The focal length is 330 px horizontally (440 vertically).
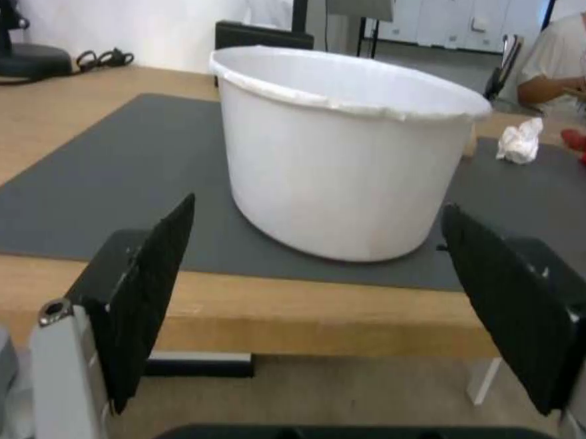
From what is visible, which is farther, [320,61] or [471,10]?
[471,10]

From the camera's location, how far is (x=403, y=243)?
24.9 cm

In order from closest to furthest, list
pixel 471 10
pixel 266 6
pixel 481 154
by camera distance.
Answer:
pixel 481 154
pixel 266 6
pixel 471 10

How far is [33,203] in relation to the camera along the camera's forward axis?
10.40 inches

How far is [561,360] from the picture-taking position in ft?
0.26

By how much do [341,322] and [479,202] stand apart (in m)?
0.26

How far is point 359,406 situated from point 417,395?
23.1 centimetres

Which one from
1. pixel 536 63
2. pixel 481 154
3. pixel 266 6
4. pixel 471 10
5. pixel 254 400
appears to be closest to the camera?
pixel 481 154

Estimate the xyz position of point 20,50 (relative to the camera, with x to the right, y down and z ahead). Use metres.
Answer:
(-0.492, -0.230, 0.575)

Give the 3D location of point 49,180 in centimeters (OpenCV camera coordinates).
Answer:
(-22.5, -2.7, 29.5)

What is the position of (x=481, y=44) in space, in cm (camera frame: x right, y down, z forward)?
(164.4, -114.2, 278.1)

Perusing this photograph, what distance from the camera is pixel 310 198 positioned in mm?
222

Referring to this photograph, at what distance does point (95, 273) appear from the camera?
0.09 meters

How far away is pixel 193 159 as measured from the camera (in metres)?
0.37

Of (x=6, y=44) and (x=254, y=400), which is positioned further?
(x=254, y=400)

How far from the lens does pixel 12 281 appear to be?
200mm

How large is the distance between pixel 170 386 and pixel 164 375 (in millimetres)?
44

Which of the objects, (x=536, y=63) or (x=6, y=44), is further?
(x=536, y=63)

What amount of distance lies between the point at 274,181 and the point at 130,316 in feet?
0.48

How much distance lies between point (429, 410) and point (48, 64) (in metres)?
1.29

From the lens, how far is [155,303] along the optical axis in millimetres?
100

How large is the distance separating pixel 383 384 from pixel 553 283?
4.027 feet

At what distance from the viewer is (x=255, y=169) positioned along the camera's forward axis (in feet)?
0.74
